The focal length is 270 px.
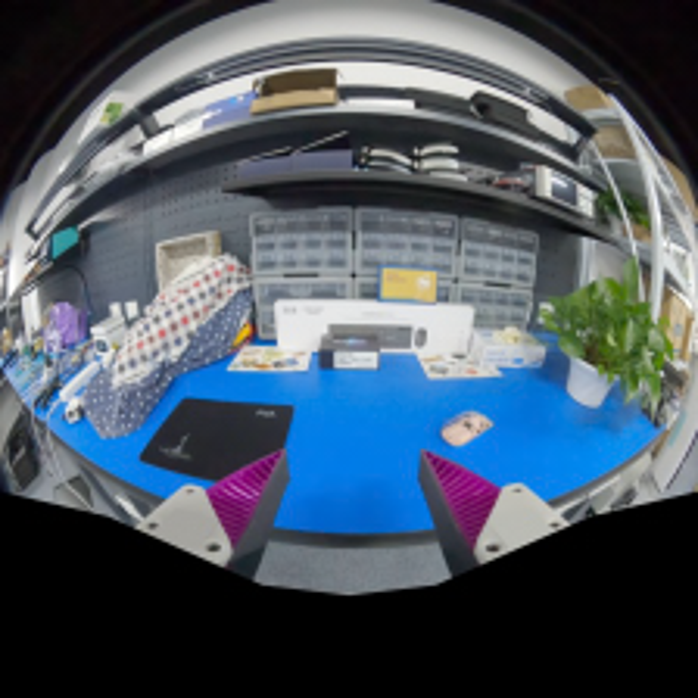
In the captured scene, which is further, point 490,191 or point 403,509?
point 490,191

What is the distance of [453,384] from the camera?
1.944 ft

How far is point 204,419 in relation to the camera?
1.516 ft

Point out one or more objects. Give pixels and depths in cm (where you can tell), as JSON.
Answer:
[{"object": "white box", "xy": [369, 325], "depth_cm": 71.3}, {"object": "small pale mouse", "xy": [465, 428], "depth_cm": 42.7}, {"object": "blue table", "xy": [375, 422], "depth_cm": 47.7}, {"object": "potted green plant", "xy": [606, 334]}]

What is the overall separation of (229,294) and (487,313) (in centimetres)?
79.3

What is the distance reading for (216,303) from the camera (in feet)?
2.331

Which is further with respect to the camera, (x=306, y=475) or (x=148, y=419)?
(x=148, y=419)

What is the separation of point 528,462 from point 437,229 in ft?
1.978

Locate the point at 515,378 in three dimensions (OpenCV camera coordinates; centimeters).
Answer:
(42.8, 7.9, 60.7)

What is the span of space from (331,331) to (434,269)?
33.3 centimetres

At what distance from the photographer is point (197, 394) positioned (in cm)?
54.2

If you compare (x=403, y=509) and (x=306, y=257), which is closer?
(x=403, y=509)

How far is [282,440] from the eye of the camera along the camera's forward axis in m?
0.422

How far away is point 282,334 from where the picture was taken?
0.731 m

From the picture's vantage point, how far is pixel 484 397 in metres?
0.540

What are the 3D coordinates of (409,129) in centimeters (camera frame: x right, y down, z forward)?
(17.4, -63.4, 58.0)

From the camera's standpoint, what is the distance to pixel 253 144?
27.20 inches

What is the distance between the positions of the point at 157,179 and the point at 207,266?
1.898 ft
